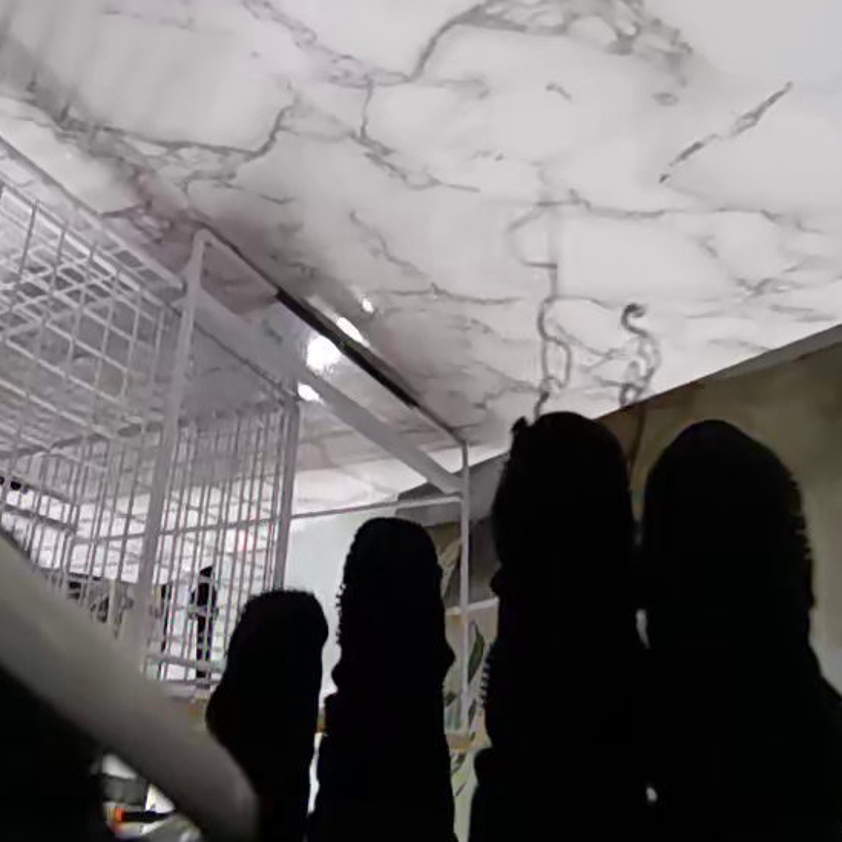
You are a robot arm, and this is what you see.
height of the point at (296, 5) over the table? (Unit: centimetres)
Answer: 0.0 centimetres.
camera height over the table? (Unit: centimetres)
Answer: 19.5 centimetres.
